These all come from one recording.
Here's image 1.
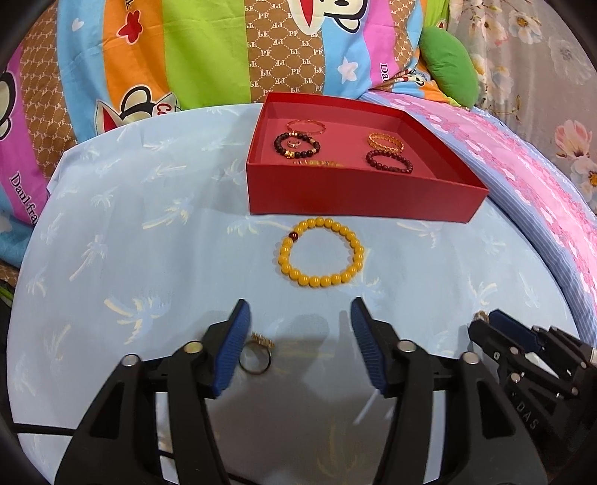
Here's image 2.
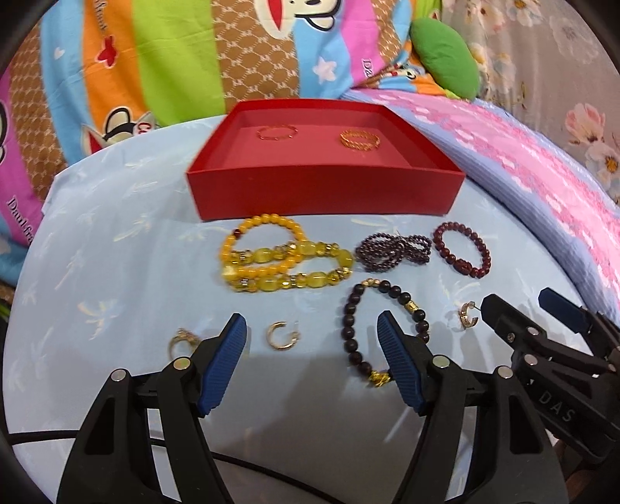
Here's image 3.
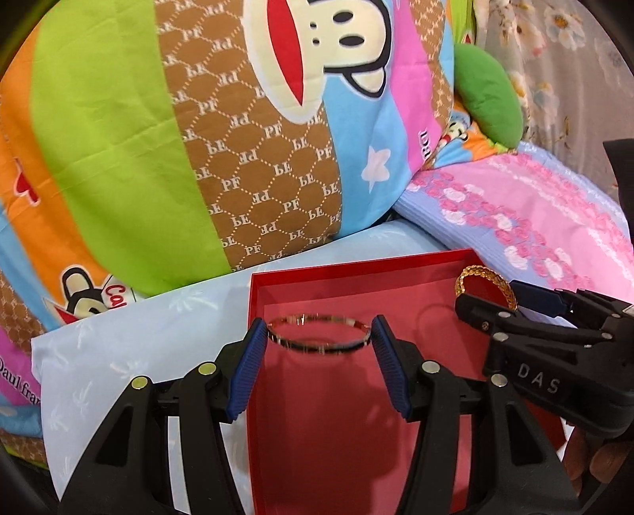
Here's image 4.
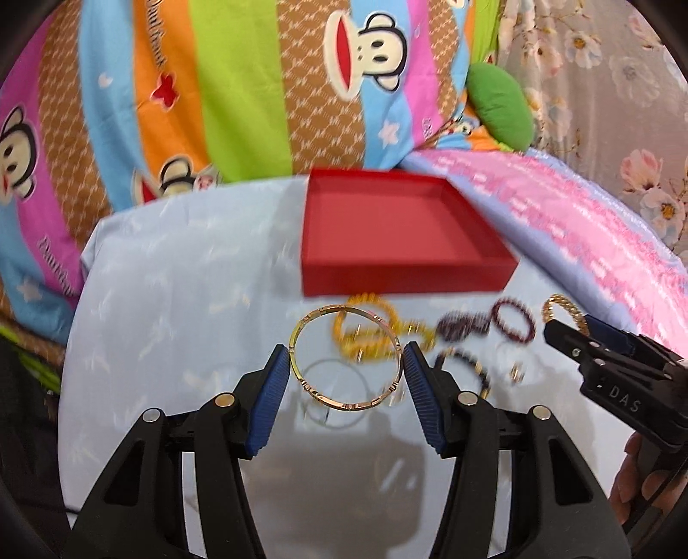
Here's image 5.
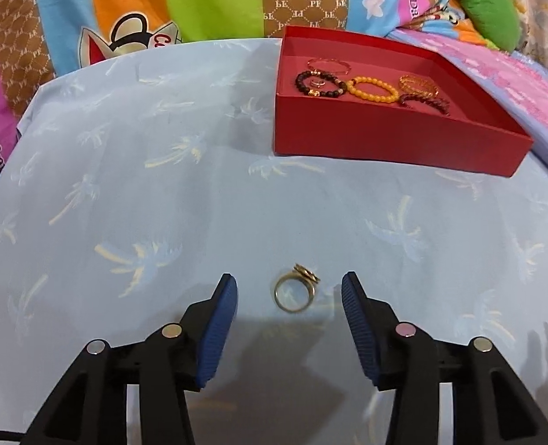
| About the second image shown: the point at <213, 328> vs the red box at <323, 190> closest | the point at <213, 328> |
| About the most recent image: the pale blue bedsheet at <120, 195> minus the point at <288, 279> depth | 1.3 in |
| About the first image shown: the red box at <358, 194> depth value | 7.0 in |
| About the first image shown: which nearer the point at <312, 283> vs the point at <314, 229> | the point at <312, 283> |
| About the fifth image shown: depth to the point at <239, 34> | 13.2 in |
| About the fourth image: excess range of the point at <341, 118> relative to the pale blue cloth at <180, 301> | 6.1 in |
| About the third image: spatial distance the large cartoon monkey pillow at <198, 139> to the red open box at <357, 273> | 7.6 in |
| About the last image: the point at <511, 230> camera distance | 6.1 in |
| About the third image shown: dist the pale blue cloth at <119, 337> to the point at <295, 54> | 13.7 in |
